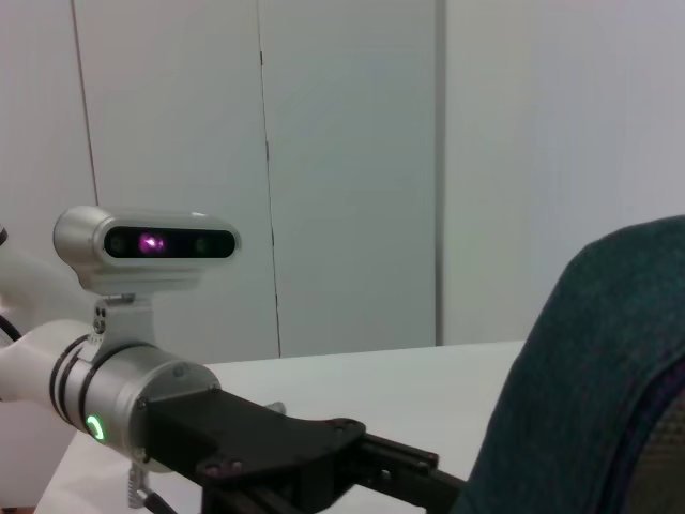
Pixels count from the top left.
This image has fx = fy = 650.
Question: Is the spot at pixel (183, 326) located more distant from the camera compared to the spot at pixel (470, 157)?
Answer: Yes.

